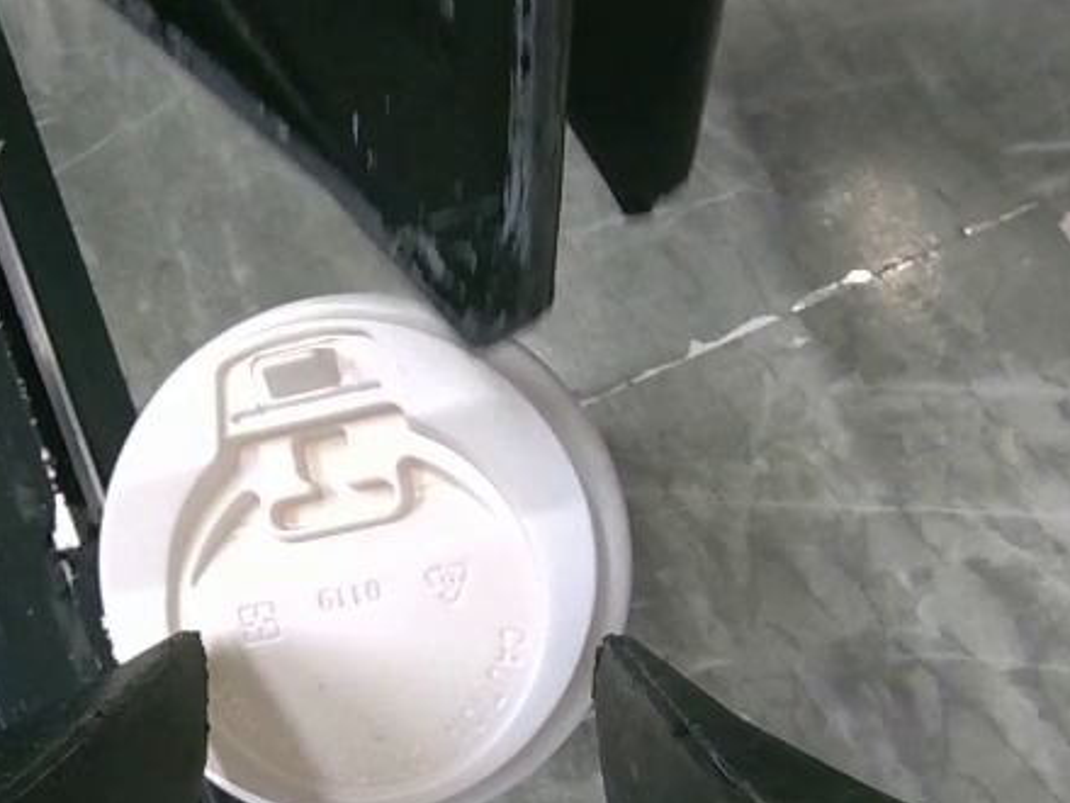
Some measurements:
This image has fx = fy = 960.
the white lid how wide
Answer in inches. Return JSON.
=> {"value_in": 2.8}
